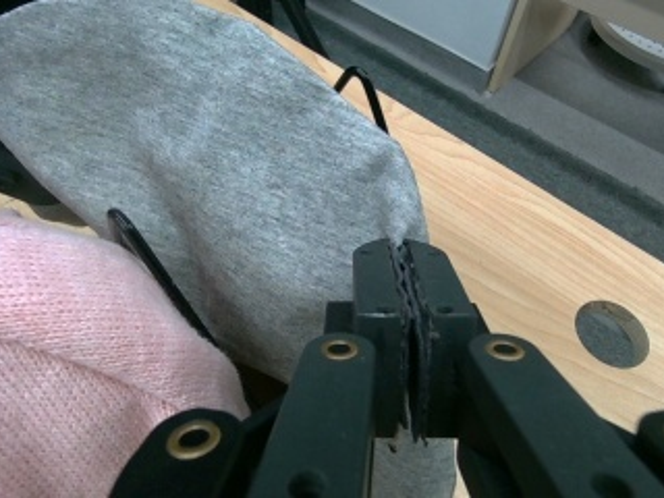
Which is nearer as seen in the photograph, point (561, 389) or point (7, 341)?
point (561, 389)

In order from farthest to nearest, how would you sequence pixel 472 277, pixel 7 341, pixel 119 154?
1. pixel 472 277
2. pixel 119 154
3. pixel 7 341

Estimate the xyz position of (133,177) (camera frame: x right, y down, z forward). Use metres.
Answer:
(-0.066, -0.024, 0.154)

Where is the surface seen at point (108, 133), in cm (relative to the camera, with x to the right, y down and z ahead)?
(-7.4, -3.9, 15.4)

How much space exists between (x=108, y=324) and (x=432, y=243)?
26.5cm

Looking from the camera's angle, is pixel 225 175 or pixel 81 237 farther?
pixel 225 175

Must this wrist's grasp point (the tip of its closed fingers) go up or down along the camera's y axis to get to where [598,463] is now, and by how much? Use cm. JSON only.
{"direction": "down", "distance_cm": 1.7}

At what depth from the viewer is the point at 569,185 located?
46.18 inches

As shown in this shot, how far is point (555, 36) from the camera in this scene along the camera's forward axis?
60.92 inches

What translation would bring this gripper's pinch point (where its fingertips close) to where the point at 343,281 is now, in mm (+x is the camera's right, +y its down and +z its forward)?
(-12, 3, 17)

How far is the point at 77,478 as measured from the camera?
0.10 meters

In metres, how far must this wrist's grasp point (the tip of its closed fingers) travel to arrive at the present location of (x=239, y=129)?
0.07

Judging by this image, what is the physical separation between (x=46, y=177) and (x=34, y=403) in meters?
0.10

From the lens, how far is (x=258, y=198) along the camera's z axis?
0.435 ft

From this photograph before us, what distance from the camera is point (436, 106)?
1351 millimetres

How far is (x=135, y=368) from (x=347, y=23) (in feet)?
5.60

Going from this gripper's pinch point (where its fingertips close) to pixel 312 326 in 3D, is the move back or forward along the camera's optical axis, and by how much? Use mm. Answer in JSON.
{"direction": "forward", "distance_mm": 21}

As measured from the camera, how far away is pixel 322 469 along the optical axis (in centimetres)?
4.9

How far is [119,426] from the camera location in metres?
0.10

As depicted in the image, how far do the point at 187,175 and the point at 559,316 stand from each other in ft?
0.86

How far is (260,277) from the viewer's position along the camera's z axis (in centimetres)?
13.2

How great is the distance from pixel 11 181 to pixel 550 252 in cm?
32.7

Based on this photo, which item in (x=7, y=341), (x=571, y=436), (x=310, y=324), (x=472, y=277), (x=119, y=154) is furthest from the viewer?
(x=472, y=277)

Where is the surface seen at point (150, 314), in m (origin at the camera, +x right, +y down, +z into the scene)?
(-0.042, 0.015, 0.107)

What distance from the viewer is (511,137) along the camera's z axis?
4.189 ft

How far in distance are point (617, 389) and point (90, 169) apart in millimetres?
309

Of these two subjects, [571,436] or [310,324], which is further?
[310,324]
